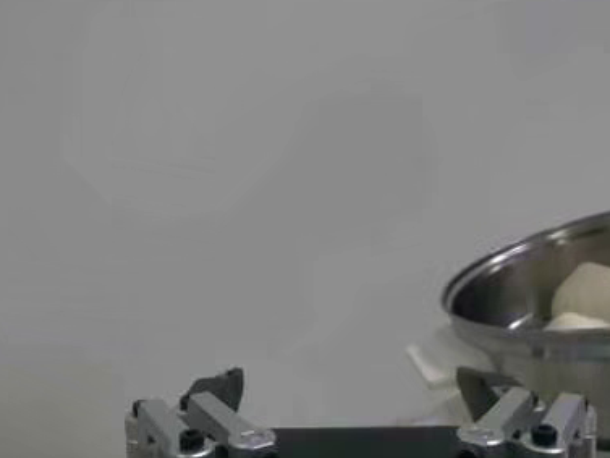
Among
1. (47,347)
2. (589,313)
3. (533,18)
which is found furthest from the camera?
(47,347)

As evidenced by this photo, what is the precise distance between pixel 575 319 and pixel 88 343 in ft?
1.924

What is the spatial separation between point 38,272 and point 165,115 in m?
0.261

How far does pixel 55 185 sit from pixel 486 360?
569 millimetres

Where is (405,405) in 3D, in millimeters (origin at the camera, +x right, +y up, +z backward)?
(134, -235, -694)

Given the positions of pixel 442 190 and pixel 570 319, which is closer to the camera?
pixel 570 319

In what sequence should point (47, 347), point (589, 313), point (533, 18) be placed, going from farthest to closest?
point (47, 347)
point (533, 18)
point (589, 313)

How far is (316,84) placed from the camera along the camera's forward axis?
66.1 centimetres

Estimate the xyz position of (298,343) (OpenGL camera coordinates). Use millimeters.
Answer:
(-8, -150, -690)

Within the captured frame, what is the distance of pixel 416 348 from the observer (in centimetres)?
40.7

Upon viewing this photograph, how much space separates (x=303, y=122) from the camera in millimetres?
665

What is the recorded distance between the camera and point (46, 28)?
668mm

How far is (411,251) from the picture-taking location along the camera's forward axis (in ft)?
2.214

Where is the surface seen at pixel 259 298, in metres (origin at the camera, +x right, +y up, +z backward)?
(-0.058, -0.090, -0.686)

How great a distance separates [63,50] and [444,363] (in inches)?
23.09

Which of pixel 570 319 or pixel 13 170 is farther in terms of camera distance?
pixel 13 170

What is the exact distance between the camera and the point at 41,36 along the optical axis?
66.9 centimetres

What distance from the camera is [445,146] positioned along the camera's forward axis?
66.1 cm

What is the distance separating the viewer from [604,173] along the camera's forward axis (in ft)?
2.160

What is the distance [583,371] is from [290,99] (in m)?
0.480

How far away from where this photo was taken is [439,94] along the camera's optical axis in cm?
65.6

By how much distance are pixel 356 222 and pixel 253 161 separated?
0.151 meters

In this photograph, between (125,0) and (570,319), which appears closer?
(570,319)
